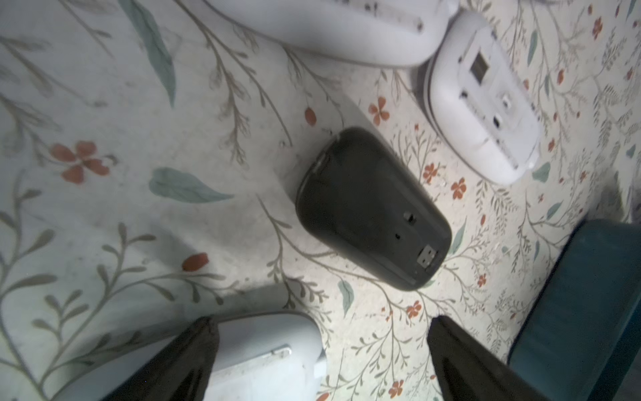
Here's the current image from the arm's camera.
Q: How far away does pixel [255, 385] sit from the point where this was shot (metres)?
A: 0.103 m.
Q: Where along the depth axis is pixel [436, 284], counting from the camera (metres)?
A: 0.187 m.
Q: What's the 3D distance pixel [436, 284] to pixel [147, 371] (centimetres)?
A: 19.2 cm.
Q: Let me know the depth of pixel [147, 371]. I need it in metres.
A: 0.066 m.
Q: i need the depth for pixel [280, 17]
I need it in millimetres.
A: 79 mm.
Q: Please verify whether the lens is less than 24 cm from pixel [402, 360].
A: Yes.
